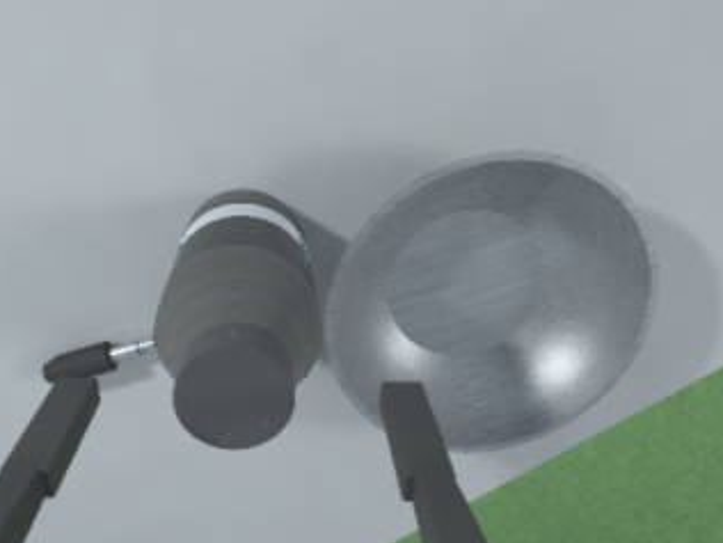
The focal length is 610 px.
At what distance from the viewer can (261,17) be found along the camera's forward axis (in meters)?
0.21

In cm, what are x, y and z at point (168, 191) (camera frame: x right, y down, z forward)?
(-7.5, -3.1, 22.9)

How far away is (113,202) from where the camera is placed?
0.744 feet

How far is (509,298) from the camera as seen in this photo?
0.870 feet

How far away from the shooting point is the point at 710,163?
260 millimetres

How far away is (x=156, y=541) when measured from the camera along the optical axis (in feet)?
0.96

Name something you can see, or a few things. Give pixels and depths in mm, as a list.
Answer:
- bowl (495, 296): 264 mm
- plug (94, 360): 237 mm
- bottle (239, 319): 152 mm

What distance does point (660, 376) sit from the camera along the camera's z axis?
0.30m

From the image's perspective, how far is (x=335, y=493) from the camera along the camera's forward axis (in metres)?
0.30

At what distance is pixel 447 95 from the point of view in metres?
0.23
